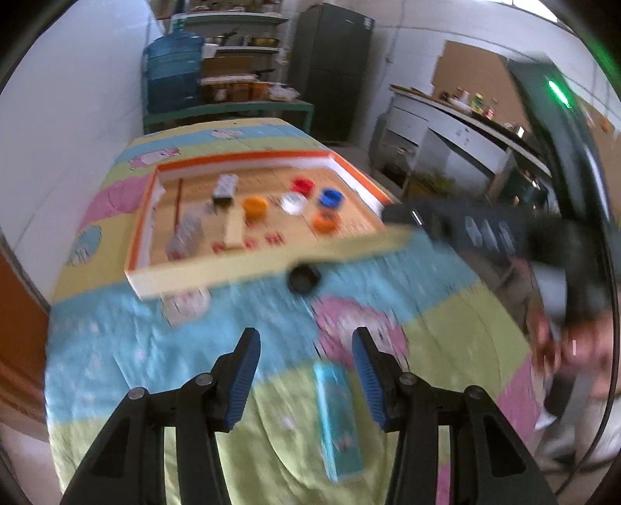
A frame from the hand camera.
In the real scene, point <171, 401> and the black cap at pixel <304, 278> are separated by 5.8 in, point to point.
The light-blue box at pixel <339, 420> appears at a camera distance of 5.0 in.
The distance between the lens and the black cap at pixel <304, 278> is 7.9 in.
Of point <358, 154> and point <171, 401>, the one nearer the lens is point <171, 401>.
